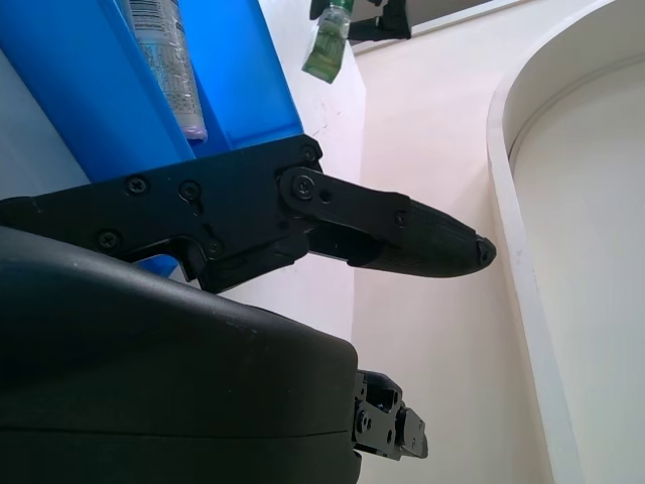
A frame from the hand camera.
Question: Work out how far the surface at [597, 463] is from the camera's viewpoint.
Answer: Approx. 352 mm.

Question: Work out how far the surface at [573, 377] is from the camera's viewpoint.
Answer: Approx. 388 mm.

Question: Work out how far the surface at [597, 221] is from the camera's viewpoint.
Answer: Approx. 449 mm.

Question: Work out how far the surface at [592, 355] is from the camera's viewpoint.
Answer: Approx. 390 mm.

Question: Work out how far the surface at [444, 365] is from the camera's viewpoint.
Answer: Approx. 424 mm.

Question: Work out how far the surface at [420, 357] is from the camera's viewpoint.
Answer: Approx. 438 mm.

